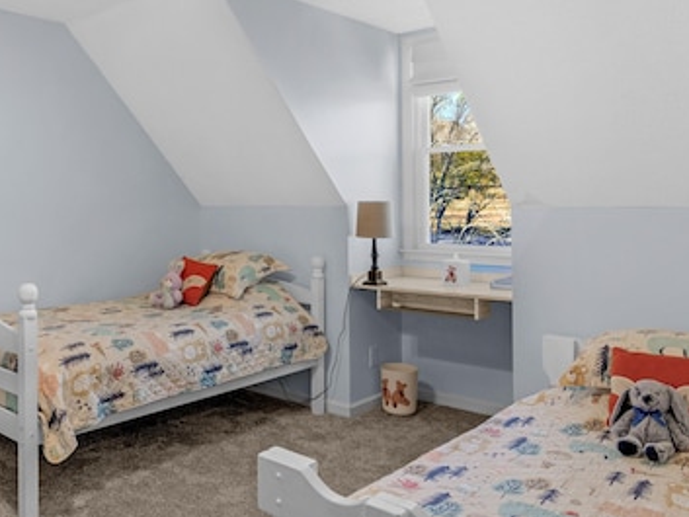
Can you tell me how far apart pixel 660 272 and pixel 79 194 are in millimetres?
3085

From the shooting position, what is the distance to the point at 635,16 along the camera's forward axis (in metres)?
2.52

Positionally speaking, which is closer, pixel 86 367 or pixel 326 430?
pixel 86 367

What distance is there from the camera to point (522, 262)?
3382 mm

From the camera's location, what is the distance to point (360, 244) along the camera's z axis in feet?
13.6

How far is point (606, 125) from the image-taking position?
115 inches

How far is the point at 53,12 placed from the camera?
3.55 meters

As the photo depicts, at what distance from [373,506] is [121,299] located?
320cm

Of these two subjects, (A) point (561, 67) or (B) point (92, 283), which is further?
(B) point (92, 283)

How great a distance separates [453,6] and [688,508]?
6.29 feet

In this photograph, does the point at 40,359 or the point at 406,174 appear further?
the point at 406,174

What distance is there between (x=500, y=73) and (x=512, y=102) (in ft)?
0.51

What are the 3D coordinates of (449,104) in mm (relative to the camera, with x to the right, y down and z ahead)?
(651, -983, 4335)

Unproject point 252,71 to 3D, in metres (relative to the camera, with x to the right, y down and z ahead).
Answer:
(-0.50, -1.01, 3.54)

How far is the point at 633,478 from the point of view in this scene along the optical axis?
203 cm

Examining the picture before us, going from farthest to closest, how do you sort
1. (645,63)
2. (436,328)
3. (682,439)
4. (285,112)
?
(436,328) > (285,112) > (645,63) > (682,439)

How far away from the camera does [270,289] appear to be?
4.15 m

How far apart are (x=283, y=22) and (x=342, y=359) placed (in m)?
1.98

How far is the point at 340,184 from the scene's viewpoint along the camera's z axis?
4006mm

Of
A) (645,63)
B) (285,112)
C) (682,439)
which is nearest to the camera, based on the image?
(682,439)

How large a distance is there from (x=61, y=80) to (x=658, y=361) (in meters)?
3.34

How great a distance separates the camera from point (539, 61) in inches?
111

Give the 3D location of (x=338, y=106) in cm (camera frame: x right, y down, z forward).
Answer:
(-4, -90, 395)
